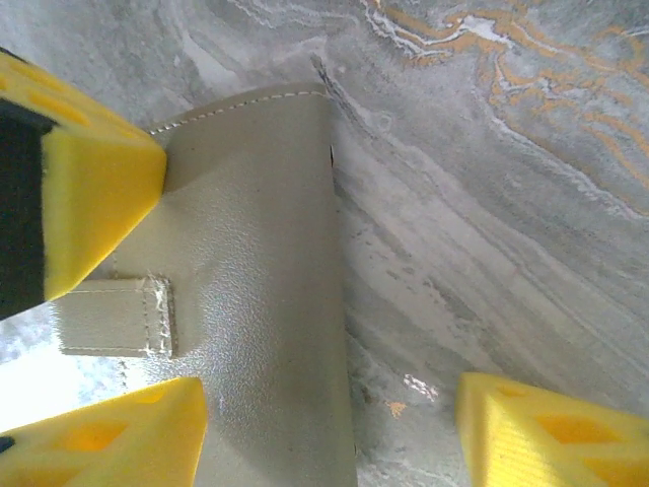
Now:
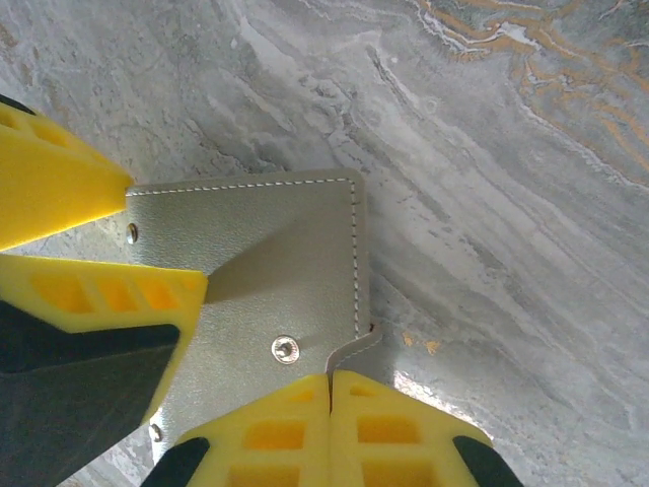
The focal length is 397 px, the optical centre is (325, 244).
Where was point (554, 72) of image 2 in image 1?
[532, 75]
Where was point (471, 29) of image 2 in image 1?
[427, 28]
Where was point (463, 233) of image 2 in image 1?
[428, 276]
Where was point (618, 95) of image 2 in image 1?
[617, 102]
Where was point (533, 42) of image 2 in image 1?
[504, 38]
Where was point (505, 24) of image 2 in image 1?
[469, 19]
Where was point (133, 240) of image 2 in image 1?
moved
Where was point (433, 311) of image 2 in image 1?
[396, 367]
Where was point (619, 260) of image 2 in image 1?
[626, 316]
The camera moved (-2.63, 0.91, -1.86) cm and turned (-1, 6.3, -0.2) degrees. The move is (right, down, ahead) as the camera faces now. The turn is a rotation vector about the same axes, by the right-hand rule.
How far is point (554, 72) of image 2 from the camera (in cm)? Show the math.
Match in image 1: (532, 75)
Lens distortion: small
Corrected for the turn = (532, 75) rotated by (1, -6.3, 0.2) degrees = (481, 76)
Shift in x = 481 - 554 = -73 px
Pixels from centre = 481 - 325 = 156 px
Depth = (focal length × move right - pixels from centre × move ahead) / shift = (397 × (-2.63) - 156 × (-1.86)) / (-73) = (-1044.11 - (-290.16)) / (-73) = -753.95 / (-73) = 10.3 cm
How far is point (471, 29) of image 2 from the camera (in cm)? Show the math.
Match in image 1: (427, 28)
Lens distortion: small
Corrected for the turn = (427, 28) rotated by (1, -6.3, 0.2) degrees = (383, 24)
Shift in x = 383 - 471 = -88 px
Pixels from centre = 383 - 325 = 58 px
Depth = (focal length × move right - pixels from centre × move ahead) / shift = (397 × (-2.63) - 58 × (-1.86)) / (-88) = (-1044.11 - (-107.88)) / (-88) = -936.23 / (-88) = 10.6 cm
